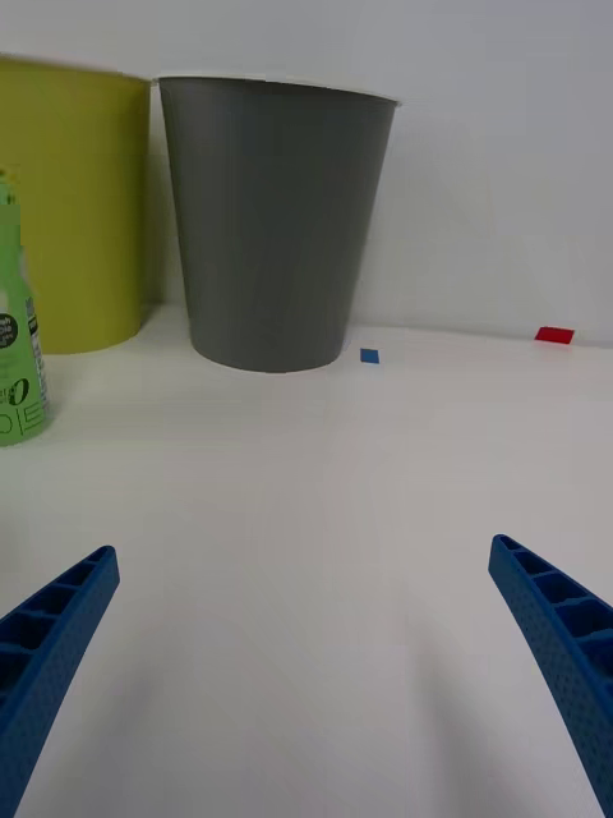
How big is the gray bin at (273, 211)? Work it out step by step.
Actual span ≈ 22.4 cm
Opposite edges: (247, 368), (278, 83)
Span in pixels = √((278 − 247)² + (368 − 83)²) = 287 px
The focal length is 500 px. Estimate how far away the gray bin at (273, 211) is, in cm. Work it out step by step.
Distance = focal length × actual span / span in pixels = 500 × 22.4 / 287 = 39.0 cm
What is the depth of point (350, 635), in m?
0.22
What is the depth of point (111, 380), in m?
0.42
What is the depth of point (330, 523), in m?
0.29
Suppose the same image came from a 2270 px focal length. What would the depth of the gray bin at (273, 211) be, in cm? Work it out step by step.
Distance = focal length × actual span / span in pixels = 2270 × 22.4 / 287 = 177.2 cm
